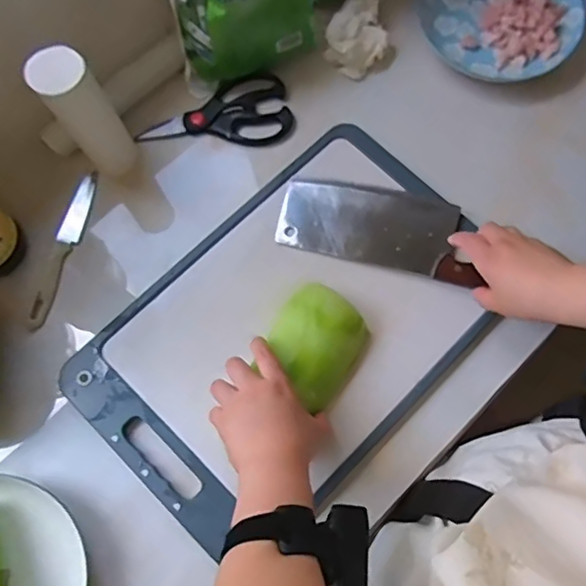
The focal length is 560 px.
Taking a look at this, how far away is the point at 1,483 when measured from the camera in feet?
1.751

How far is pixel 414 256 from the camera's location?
0.599 meters

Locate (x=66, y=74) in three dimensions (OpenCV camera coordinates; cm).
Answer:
(-20.1, -19.6, 54.4)

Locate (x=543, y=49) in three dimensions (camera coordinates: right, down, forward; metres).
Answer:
(0.307, -0.296, 0.677)

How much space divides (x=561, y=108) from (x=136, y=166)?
1.670 feet

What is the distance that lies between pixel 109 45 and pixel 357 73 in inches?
11.55

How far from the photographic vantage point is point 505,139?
0.669 metres

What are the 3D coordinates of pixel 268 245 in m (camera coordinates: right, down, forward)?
(-0.025, -0.051, 0.623)

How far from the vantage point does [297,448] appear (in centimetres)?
44.9

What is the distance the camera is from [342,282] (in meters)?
0.600

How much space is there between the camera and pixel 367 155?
656mm

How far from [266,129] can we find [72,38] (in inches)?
9.62

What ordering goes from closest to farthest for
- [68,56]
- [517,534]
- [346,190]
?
[517,534], [68,56], [346,190]

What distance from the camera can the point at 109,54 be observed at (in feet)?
2.342

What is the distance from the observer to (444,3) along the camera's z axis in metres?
0.717

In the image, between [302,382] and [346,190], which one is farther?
[346,190]

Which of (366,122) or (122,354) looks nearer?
(122,354)

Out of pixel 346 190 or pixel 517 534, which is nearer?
pixel 517 534

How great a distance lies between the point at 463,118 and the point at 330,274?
261 mm

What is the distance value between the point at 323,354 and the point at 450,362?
0.430ft

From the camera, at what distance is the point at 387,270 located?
0.596 m

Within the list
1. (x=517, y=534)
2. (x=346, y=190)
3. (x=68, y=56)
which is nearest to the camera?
(x=517, y=534)

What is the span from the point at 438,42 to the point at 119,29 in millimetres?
377
